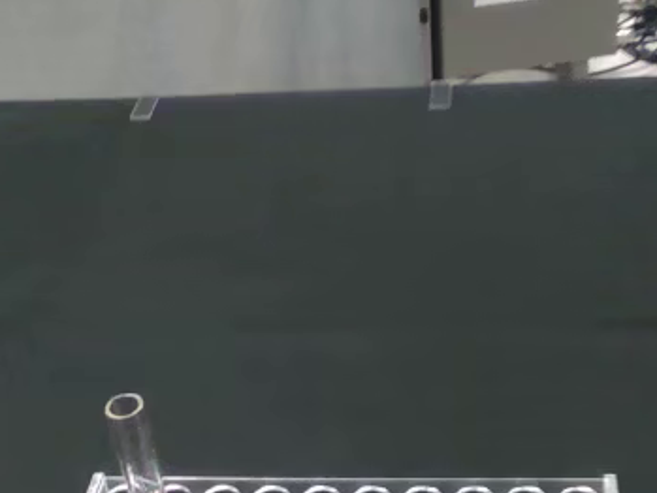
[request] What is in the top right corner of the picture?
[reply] Dark cables
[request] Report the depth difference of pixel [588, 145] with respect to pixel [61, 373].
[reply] 16.3 cm
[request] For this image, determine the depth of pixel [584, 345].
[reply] 70.9 cm
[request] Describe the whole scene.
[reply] A dark, plain surface fills most of the view, with two strips of clear tape along its far edge. At the bottom is a clear rack with a row of round holes, and a transparent tube stands at its left end. Beyond the dark surface are a pale grey area, a grey box-like object and some dark cables.
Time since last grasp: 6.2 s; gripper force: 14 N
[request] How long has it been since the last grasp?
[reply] 6.2 s
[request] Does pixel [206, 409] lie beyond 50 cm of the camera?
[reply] yep
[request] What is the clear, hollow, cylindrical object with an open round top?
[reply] A clear test tube
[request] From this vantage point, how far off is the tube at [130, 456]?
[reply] 49.0 cm
